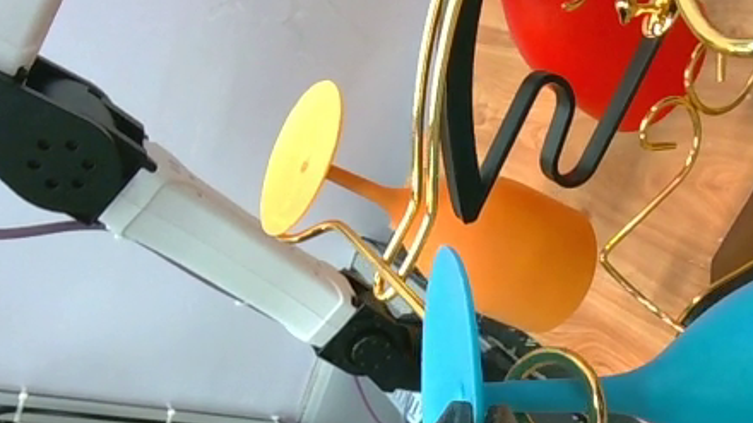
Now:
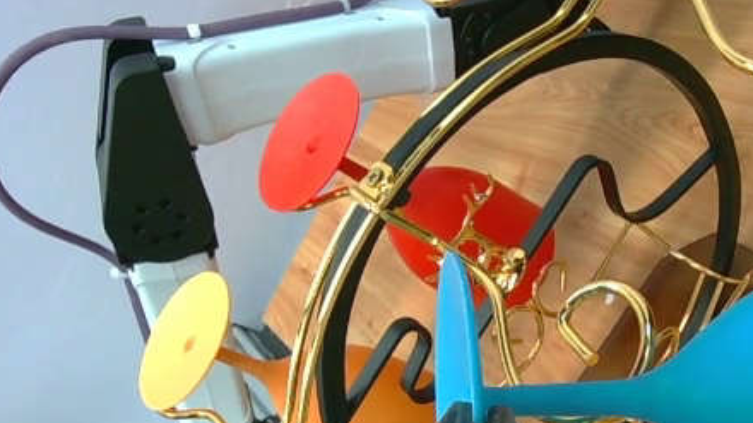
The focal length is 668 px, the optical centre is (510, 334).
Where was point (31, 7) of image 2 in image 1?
out of view
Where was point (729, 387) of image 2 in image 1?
moved
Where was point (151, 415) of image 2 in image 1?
[293, 333]
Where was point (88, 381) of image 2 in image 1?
[232, 301]
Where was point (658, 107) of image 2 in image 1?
out of view
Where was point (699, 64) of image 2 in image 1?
out of view
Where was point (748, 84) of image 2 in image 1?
out of view
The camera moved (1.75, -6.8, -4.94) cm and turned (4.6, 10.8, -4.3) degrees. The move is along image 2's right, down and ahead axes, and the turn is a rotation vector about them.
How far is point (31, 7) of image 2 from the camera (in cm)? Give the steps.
In image 1: out of view, so can't triangulate
Depth ≈ 65.2 cm
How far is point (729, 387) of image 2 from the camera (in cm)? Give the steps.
In image 1: it moved, so can't triangulate
Depth ≈ 16.6 cm
